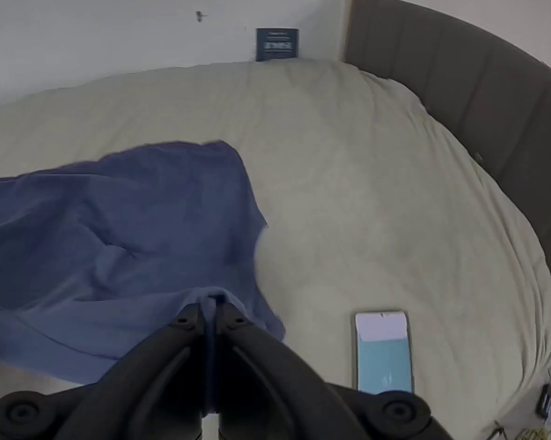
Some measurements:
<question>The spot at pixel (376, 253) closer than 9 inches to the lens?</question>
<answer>no</answer>
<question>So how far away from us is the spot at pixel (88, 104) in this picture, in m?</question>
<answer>0.557 meters</answer>
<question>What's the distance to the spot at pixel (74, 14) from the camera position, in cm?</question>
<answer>54.5 centimeters</answer>
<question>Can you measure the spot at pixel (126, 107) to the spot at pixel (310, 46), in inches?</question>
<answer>32.2 inches</answer>
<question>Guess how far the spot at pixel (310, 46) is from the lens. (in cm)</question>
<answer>96.0 centimeters</answer>
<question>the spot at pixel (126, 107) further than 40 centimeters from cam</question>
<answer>yes</answer>
